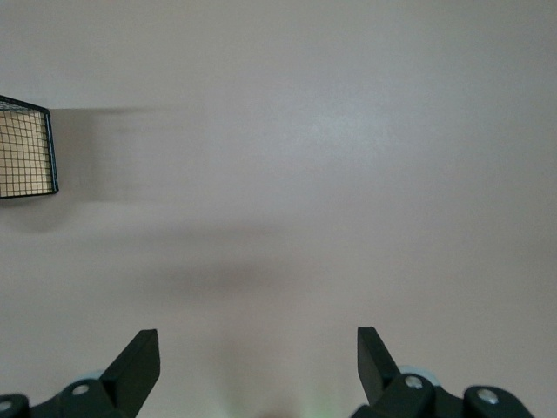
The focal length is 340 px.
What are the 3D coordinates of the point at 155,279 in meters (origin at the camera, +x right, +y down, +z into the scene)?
(-0.247, 0.137, 0.660)

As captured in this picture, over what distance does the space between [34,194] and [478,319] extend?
876 mm

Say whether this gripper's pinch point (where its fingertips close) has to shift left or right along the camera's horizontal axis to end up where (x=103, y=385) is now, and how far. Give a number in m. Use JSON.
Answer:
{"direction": "left", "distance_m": 0.048}

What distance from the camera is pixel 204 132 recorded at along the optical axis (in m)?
0.622

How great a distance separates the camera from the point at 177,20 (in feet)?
1.958

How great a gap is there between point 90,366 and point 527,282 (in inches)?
34.94

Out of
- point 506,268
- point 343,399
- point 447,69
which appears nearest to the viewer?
point 447,69

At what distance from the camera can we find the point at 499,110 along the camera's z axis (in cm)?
60.4

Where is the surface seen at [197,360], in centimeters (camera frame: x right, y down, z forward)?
(-17.0, 30.4, 68.0)

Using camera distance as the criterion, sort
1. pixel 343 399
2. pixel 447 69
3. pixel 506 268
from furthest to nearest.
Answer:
1. pixel 343 399
2. pixel 506 268
3. pixel 447 69

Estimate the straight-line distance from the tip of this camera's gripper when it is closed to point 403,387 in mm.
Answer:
79

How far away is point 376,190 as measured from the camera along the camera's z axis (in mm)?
628

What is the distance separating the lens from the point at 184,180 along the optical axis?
63.4 centimetres

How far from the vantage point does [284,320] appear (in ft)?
2.182

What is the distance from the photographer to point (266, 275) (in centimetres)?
65.4

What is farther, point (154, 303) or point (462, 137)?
point (154, 303)

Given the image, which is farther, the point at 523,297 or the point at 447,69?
the point at 523,297

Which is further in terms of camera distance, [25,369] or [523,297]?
[25,369]

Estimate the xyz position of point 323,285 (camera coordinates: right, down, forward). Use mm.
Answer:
(83, 145, 654)

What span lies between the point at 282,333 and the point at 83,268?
41.4cm

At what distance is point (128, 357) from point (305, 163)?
0.531 m

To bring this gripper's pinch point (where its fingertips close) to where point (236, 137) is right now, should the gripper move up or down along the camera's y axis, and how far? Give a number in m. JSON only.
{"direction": "up", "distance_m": 0.195}

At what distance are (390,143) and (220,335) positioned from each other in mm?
496

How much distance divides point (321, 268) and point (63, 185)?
1.703 ft

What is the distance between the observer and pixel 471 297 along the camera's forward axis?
0.650 metres

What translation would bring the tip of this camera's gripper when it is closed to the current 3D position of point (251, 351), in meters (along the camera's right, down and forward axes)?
(-0.047, 0.224, 0.511)

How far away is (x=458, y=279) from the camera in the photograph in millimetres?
646
